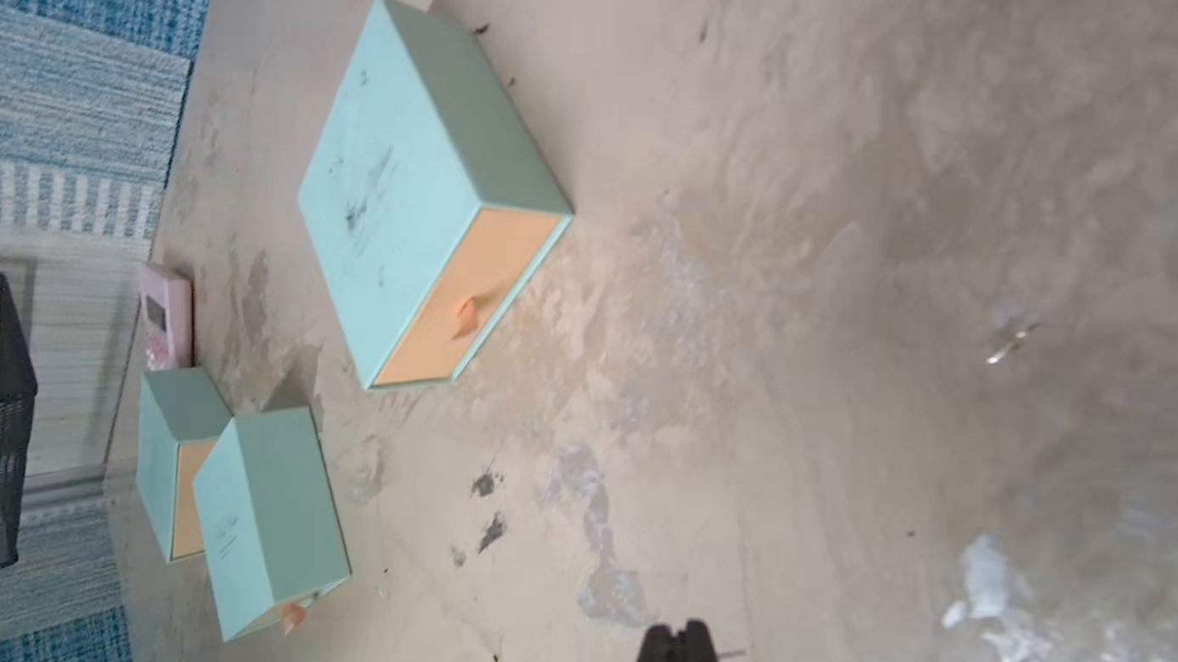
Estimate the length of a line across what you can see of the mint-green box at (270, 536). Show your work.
Real size ≈ 9.4 cm
Opposite edges: (240, 415), (287, 605)
Size in the image = sqrt((287 - 240)^2 + (605 - 415)^2) = 196 px
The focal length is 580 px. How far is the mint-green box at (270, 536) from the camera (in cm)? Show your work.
Depth = focal length * real size / size in the image = 580 * 9.4 / 196 = 27.8 cm
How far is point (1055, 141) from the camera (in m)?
0.11
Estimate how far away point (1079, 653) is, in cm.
11.5
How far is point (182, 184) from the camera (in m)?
0.46
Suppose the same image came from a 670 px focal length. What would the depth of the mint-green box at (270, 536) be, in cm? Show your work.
Depth = focal length * real size / size in the image = 670 * 9.4 / 196 = 32.1 cm
